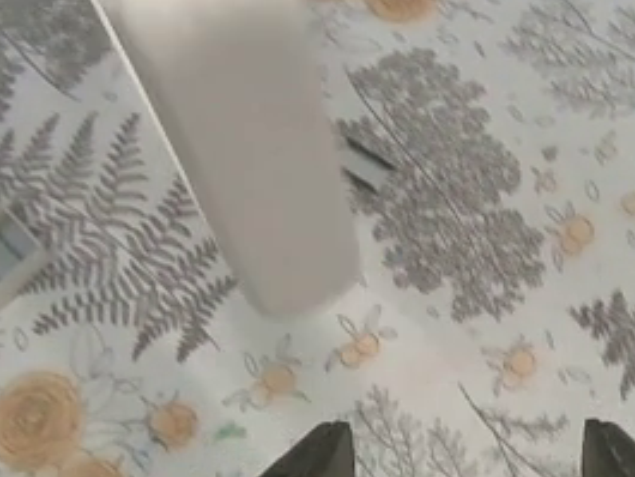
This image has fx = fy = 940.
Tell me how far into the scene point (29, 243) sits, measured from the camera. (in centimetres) About 41.3 cm.
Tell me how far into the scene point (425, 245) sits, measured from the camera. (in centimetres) About 38.0 cm.
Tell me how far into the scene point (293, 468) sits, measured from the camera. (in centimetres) About 12.2 cm.
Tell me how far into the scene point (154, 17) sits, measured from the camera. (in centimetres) About 20.7 cm.
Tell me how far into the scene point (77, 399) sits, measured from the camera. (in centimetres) About 38.7 cm.
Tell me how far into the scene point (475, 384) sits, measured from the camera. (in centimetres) About 35.0 cm.
